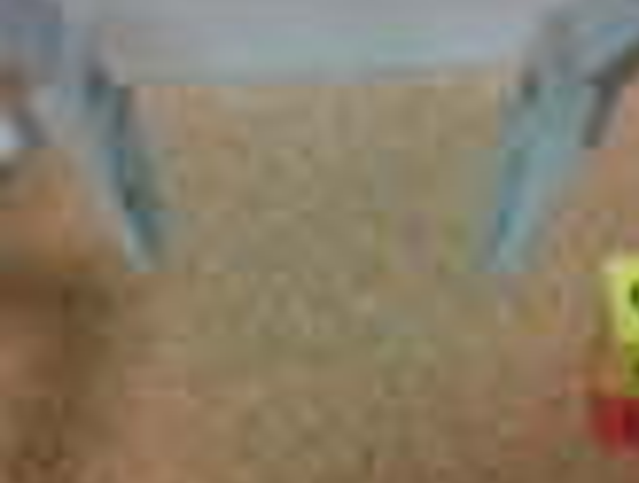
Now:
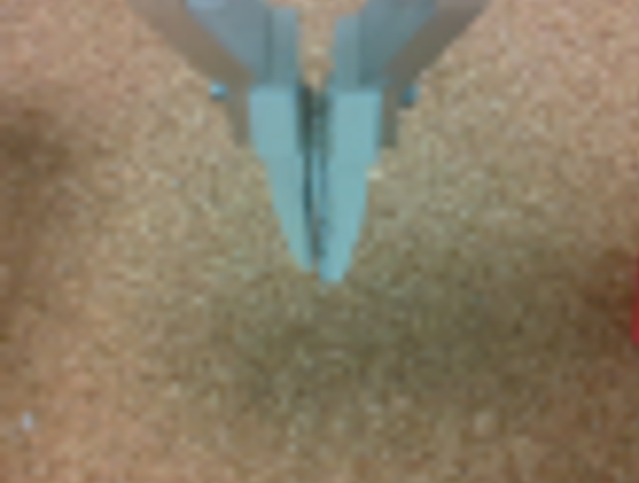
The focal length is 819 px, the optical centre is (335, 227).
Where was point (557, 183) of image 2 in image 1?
[518, 307]
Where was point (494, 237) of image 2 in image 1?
[469, 354]
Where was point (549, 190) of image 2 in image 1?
[513, 315]
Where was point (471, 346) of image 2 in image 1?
[454, 446]
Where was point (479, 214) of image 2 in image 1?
[455, 335]
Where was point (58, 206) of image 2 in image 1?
[103, 343]
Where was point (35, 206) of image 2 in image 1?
[83, 344]
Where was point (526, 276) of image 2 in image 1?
[497, 385]
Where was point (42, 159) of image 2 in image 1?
[89, 305]
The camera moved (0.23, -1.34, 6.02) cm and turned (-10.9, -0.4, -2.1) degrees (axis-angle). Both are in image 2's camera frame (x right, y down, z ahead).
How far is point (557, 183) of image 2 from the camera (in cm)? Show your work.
In image 1: (518, 307)
Lens distortion: small
With the camera's turn undone = (518, 307) rotated by (10.9, 0.4, 2.1) degrees = (524, 158)
Disparity in x = 524 − 557 = -33 px
Pixels from centre = 524 − 335 = 189 px
Depth = (focal length × move right − pixels from centre × move ahead) ÷ disparity = (819 × 0.23 − 189 × 6.02) ÷ (-33) = (188.37 − 1137.78) ÷ (-33) = -949.41 ÷ (-33) = 28.8 cm
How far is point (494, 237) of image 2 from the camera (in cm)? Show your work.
In image 1: (469, 354)
Lens distortion: small
With the camera's turn undone = (469, 354) rotated by (10.9, 0.4, 2.1) degrees = (471, 202)
Disparity in y = 202 − 237 = -35 px
Pixels from centre = 202 − 227 = -25 px
Depth = (focal length × move down − pixels from centre × move ahead) ÷ disparity = (819 × (-1.34) − (-25) × 6.02) ÷ (-35) = (-1097.46 − (-150.5)) ÷ (-35) = -946.96 ÷ (-35) = 27.1 cm
